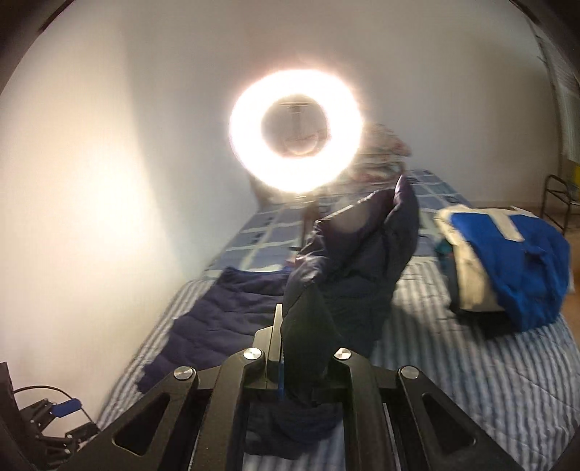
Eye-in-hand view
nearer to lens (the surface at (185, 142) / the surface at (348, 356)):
the surface at (348, 356)
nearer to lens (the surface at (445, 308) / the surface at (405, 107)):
the surface at (445, 308)
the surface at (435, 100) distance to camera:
39.4 inches
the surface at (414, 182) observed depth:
39.5 inches
